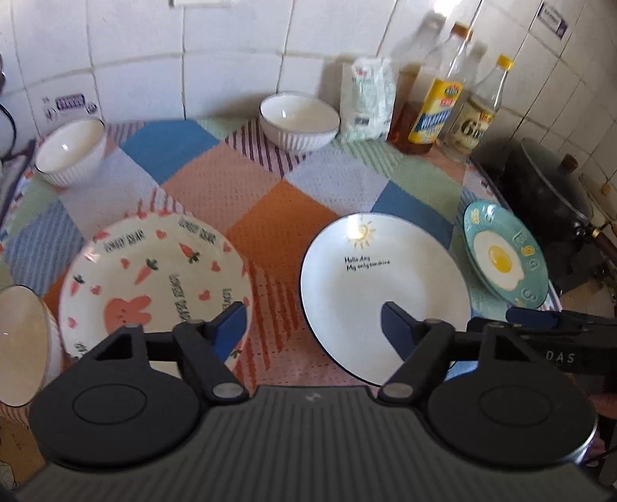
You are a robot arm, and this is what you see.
Question: If you stretched a string from the teal fried-egg plate near (506,256) straight to the dark wok near (549,189), how long would it be (centimetres)? Reply in plain English.
Answer: Straight line: 19.4 centimetres.

Question: If you stretched a string from the spot at pixel (314,206) straight to the carrot-and-rabbit plate near (152,279), how long would it be (centimetres)? Reply in plain English.
Answer: Straight line: 21.8 centimetres.

Question: If you stretched a string from the spot at pixel (403,19) straight to the spot at pixel (407,303), how long would it be (centimetres)? Reply in plain English.
Answer: Straight line: 42.5 centimetres.

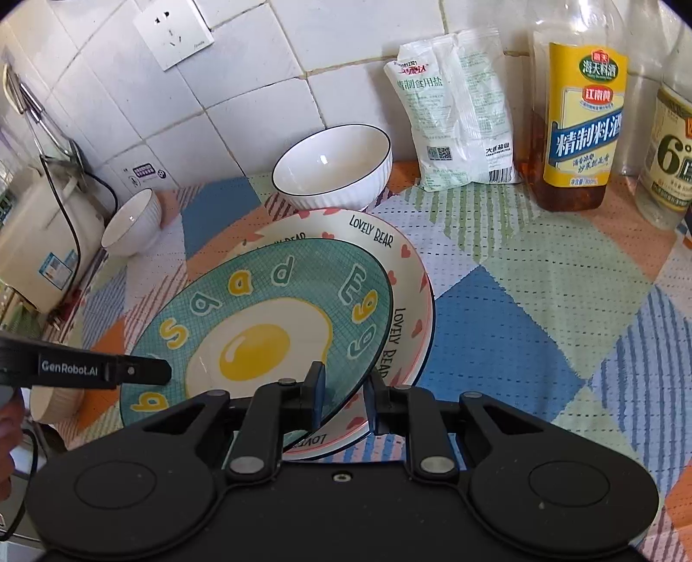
Question: If you stretched a string from the bear plate near (402,276) straight to the spot at pixel (407,110), how long would it be (centimetres)? Reply in plain English.
Answer: Straight line: 15.8 centimetres.

Question: If you stretched a string from the spot at pixel (555,336) straight to the spot at pixel (274,394), how long would it be (centimetres)? Reply in plain English.
Answer: Straight line: 20.3 centimetres.

Question: If you stretched a string from the spot at pixel (297,223) straight to the spot at pixel (554,197), how long would it be (centimetres)? Reply in plain English.
Answer: Straight line: 23.7 centimetres.

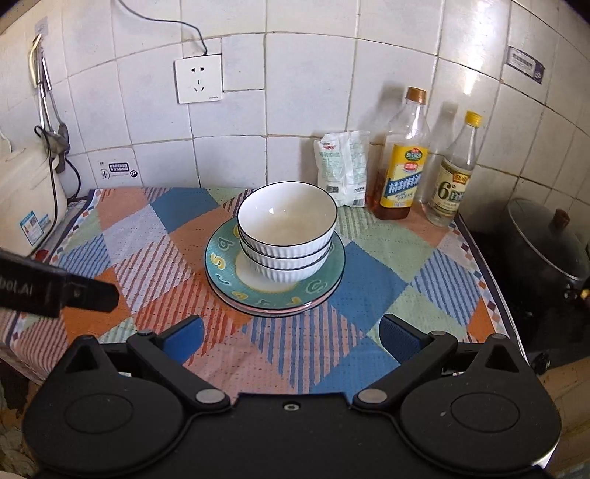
Question: If you stretched a string from the spot at pixel (238,203) straight to the patchwork cloth near (369,295), how long would it be (centimetres)? Reply in plain English.
Answer: Straight line: 31.4 centimetres.

Question: If you stretched a string from the spot at pixel (58,261) straight to the oil bottle near (404,173), how long would it be (centimetres)? Reply in plain English.
Answer: Straight line: 71.4 centimetres.

Question: If you stretched a string from the spot at pixel (476,116) straight to the spot at pixel (478,142), how long would it be (centimetres)? Reply in plain English.
Answer: Straight line: 10.9 centimetres.

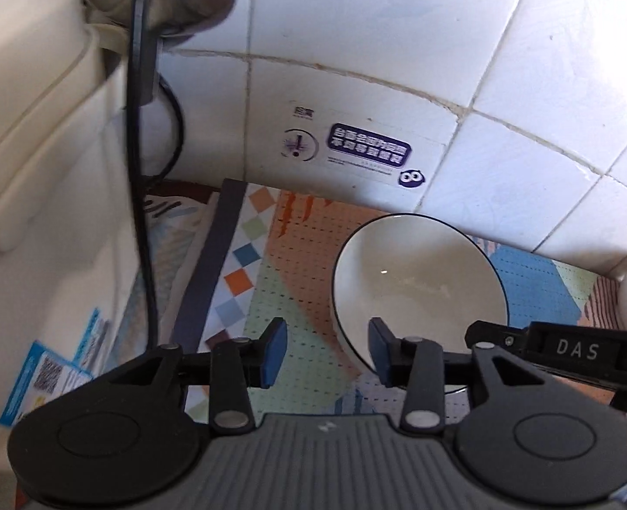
Question: If you stretched a string from the sticker near (366,147) straight to the spot at pixel (239,77), how long would it be (centimetres)? Reply in plain English.
Answer: Straight line: 10.7 centimetres.

Question: If you stretched a string from the spot at pixel (49,324) straight to the spot at pixel (55,338), how long would it be (centimetres)? Reply in plain English.
Answer: Straight line: 0.9 centimetres.

Question: If you stretched a string from the spot at pixel (270,245) straight to the spot at pixel (297,137), how long would it be (centimetres)? Reply in plain English.
Answer: Straight line: 8.6 centimetres.

